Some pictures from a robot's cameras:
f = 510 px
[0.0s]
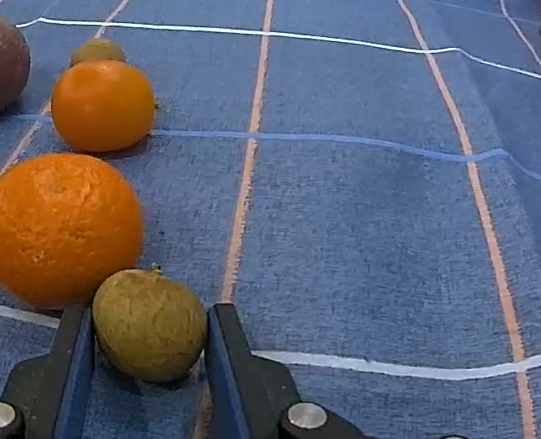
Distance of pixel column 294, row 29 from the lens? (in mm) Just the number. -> 264
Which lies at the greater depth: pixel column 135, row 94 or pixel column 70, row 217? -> pixel column 135, row 94
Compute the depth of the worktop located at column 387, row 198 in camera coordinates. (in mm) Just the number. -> 176
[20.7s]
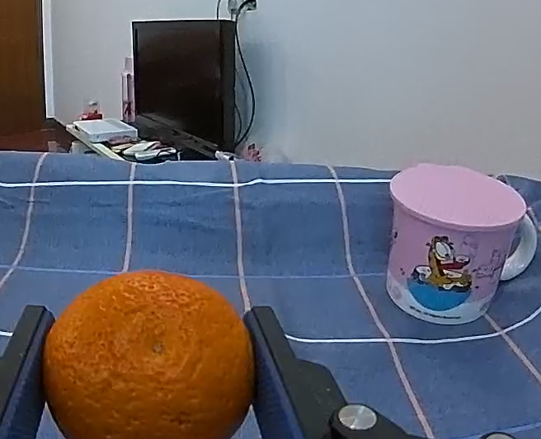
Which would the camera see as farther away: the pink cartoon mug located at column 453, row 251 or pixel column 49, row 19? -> pixel column 49, row 19
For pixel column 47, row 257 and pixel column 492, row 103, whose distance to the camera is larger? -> pixel column 492, row 103
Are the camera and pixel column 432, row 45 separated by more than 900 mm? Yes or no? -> Yes
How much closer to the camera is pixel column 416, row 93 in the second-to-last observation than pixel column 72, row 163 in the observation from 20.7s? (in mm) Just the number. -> 201
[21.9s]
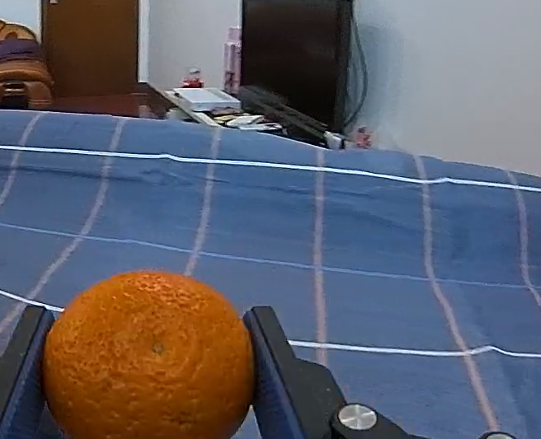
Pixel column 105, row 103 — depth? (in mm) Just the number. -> 3957
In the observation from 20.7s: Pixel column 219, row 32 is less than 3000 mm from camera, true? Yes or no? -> Yes
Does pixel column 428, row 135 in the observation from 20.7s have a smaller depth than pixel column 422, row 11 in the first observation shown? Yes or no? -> No
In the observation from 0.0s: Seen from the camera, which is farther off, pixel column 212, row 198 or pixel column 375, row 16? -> pixel column 375, row 16
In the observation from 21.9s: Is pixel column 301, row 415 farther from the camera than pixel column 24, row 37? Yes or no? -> No
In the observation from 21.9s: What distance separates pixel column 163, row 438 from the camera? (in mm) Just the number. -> 87
